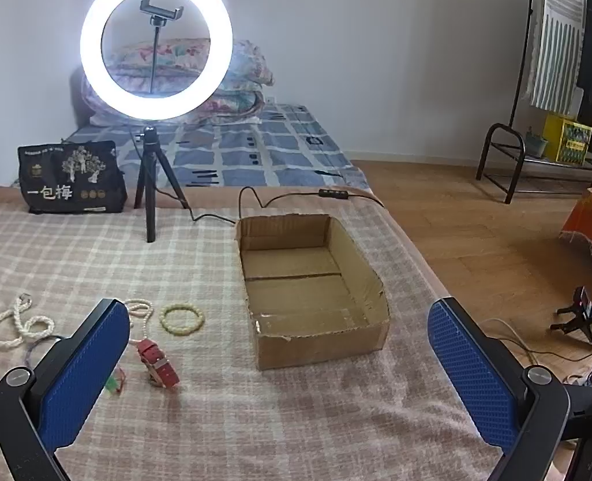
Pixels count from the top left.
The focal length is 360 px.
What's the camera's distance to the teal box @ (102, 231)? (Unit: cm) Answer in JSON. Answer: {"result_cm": null}
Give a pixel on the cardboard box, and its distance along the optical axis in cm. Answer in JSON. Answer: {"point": [313, 287], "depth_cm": 53.3}
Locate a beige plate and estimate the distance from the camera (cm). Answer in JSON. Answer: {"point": null, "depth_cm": null}
